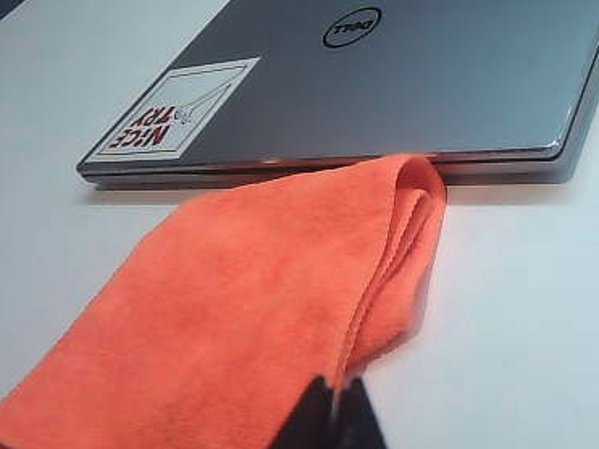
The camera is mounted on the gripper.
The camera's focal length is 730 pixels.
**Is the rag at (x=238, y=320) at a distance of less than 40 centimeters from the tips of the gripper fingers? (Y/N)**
Y

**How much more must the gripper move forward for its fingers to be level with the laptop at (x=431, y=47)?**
11.1 inches or so.

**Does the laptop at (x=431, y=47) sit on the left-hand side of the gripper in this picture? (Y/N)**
N

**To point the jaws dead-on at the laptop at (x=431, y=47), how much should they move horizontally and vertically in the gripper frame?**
Shift 0.6 inches right and 3.3 inches down.

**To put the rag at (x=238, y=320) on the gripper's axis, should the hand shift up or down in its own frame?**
It's down.

